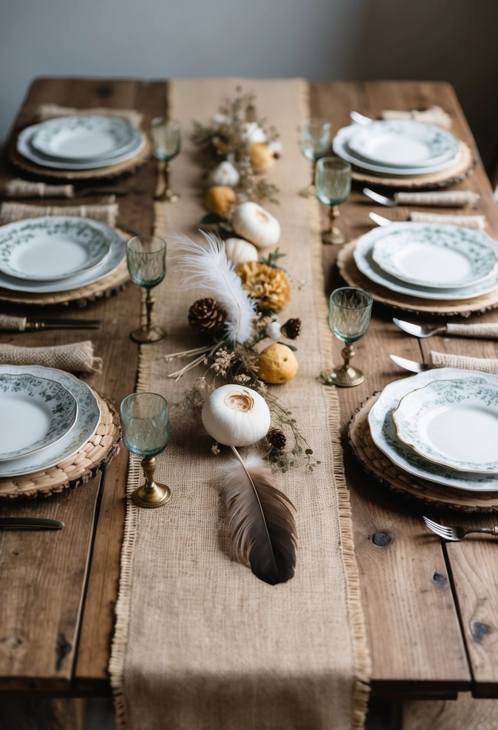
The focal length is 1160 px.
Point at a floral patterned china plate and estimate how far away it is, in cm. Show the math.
Pixel: (436, 256)
Opposite edges: (372, 252), (497, 260)
Size in the image = √((497 − 372)² + (260 − 252)²) = 125 px
Actual size ≈ 24.3 cm
Depth = focal length × actual size / size in the image = 1160 × 24.3 / 125 = 225.5 cm
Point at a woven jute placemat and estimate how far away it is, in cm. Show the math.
Pixel: (81, 174)
Opposite edges: (15, 166), (145, 162)
Size in the image = √((145 − 15)² + (166 − 162)²) = 130 px
Actual size ≈ 28.5 cm
Depth = focal length × actual size / size in the image = 1160 × 28.5 / 130 = 254.3 cm
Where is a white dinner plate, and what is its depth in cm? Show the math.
Pixel: (68, 163)
Opposite edges: (17, 150), (137, 153)
Size in the image = √((137 − 17)² + (153 − 150)²) = 120 px
Actual size ≈ 26.5 cm
Depth = focal length × actual size / size in the image = 1160 × 26.5 / 120 = 256.2 cm
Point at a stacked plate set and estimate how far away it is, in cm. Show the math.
Pixel: (80, 142)
Opposite edges: (16, 145), (145, 139)
Size in the image = √((145 − 16)² + (145 − 139)²) = 129 px
Actual size ≈ 29.0 cm
Depth = focal length × actual size / size in the image = 1160 × 29.0 / 129 = 260.8 cm
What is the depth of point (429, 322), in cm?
213.8
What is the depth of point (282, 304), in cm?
211.7
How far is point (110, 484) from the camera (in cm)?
183.2
